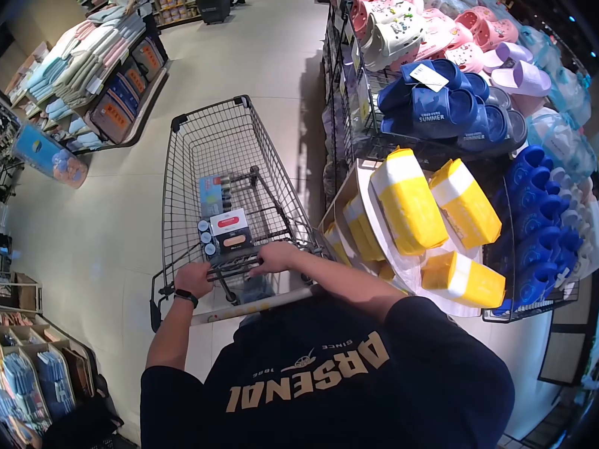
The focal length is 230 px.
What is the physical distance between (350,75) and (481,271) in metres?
0.839

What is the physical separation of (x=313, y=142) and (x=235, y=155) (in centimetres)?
70.3

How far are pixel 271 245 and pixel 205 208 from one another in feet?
1.982

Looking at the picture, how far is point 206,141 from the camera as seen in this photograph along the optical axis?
40.49 inches

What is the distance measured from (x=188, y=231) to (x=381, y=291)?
0.752 meters

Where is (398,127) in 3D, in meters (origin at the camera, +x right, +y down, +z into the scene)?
(0.251, -0.245, 0.508)

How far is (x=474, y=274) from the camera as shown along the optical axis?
0.392 meters

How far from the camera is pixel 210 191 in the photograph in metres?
1.014

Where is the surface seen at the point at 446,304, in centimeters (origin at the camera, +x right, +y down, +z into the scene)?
(37.3, 20.0, 46.9)

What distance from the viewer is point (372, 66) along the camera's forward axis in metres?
0.587

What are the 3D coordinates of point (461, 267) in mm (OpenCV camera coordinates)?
(341, 88, 389)

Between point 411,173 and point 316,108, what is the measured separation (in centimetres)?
144.7

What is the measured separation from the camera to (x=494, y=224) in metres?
0.415

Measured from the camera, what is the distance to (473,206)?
0.427 m

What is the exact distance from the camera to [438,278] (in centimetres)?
41.6

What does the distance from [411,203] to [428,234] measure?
0.232 feet

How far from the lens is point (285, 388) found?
0.226m

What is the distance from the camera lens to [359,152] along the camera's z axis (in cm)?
73.6
